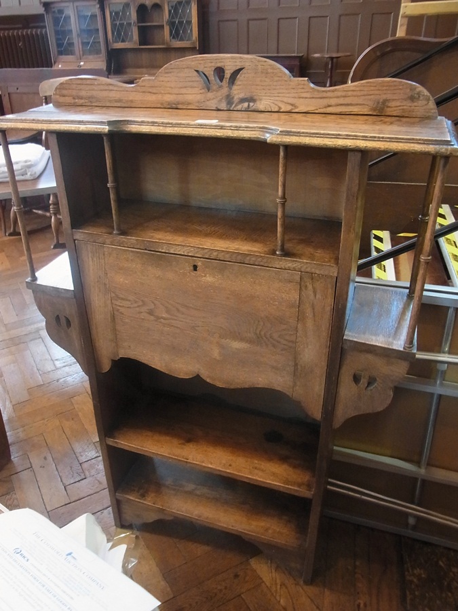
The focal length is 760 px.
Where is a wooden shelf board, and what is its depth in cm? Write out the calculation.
Position in the image: (220, 236)
Edges: (77, 228), (338, 248)
Span in the image = sqrt((338 - 77)^2 + (248 - 228)^2) = 262 px
Real span: about 63.1 cm
Depth = focal length * real span / span in the image = 760 * 63.1 / 262 = 183.0 cm
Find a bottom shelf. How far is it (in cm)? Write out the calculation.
Position in the image: (212, 503)
Edges: (121, 484), (307, 523)
Span in the image = sqrt((307 - 121)^2 + (523 - 484)^2) = 190 px
Real span: about 56.5 cm
Depth = focal length * real span / span in the image = 760 * 56.5 / 190 = 226.0 cm
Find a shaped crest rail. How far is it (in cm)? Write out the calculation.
Position in the image: (247, 89)
Edges: (58, 84), (432, 100)
Span in the image = sqrt((432 - 58)^2 + (100 - 84)^2) = 374 px
Real span: about 87.9 cm
Depth = focal length * real span / span in the image = 760 * 87.9 / 374 = 178.6 cm
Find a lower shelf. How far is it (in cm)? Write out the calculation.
Position in the image: (221, 440)
Edges: (119, 422), (315, 463)
Span in the image = sqrt((315 - 119)^2 + (463 - 422)^2) = 200 px
Real span: about 57.5 cm
Depth = focal length * real span / span in the image = 760 * 57.5 / 200 = 218.5 cm
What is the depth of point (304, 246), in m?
1.758
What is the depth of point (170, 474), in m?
2.343
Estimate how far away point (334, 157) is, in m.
1.811
